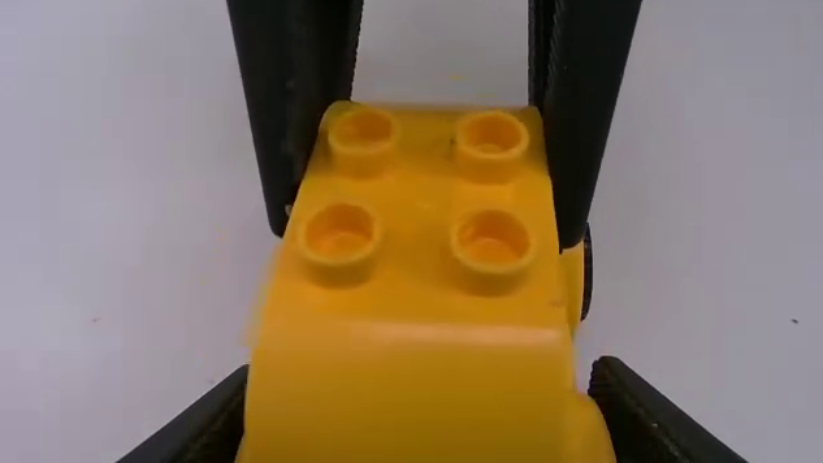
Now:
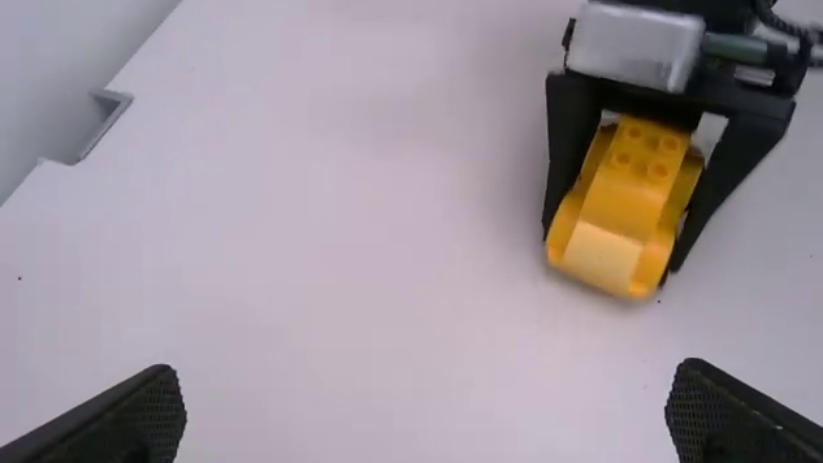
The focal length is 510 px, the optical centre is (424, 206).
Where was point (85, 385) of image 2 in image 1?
out of view
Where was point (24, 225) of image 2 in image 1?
out of view
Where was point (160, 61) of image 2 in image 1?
out of view
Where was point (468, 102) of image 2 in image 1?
[50, 161]
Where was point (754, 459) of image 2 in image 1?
on the gripper
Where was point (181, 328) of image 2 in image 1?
out of view
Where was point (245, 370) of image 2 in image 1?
out of view
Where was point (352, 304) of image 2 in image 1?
out of view
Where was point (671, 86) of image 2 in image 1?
moved
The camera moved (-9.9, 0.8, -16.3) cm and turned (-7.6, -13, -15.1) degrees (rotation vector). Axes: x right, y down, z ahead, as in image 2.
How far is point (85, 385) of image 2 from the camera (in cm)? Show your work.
Match in image 1: out of view, so can't triangulate
Depth: about 26.1 cm
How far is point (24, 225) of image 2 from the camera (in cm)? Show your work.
Match in image 1: out of view, so can't triangulate
Depth: about 32.1 cm
